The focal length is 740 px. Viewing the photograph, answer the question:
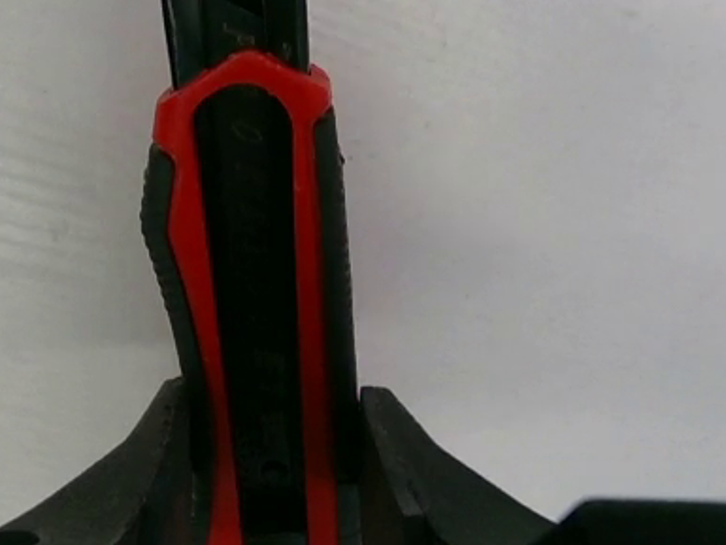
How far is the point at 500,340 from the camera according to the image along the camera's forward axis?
188mm

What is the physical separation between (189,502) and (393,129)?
0.275 feet

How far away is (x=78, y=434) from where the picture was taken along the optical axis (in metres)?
0.164

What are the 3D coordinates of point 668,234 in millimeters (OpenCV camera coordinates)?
(74, -9, 190)

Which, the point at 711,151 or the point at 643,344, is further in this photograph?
the point at 643,344

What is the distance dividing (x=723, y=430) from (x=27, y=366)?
0.641ft

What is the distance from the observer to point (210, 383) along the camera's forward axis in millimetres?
127

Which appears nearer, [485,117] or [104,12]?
[104,12]

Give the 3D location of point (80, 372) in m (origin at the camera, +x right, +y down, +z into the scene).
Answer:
(-0.062, 0.022, 0.157)

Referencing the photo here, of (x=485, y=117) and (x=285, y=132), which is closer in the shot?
(x=285, y=132)

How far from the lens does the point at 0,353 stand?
5.90 inches

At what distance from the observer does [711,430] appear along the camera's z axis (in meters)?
0.228

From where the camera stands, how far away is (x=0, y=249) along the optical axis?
0.461 ft

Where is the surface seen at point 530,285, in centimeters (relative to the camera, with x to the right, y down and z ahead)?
(4.0, 0.3, 18.3)

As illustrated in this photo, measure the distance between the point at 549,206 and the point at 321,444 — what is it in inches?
3.13

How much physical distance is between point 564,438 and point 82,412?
12.9 centimetres

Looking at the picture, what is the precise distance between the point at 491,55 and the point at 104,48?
77 millimetres

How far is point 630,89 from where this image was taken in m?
0.168

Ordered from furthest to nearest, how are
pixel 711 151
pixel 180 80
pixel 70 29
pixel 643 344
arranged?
pixel 643 344, pixel 711 151, pixel 70 29, pixel 180 80

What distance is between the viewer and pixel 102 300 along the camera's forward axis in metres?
0.152

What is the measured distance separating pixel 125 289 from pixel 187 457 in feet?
0.158

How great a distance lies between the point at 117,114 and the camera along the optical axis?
0.137 metres

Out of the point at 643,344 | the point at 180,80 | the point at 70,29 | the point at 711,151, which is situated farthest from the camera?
the point at 643,344
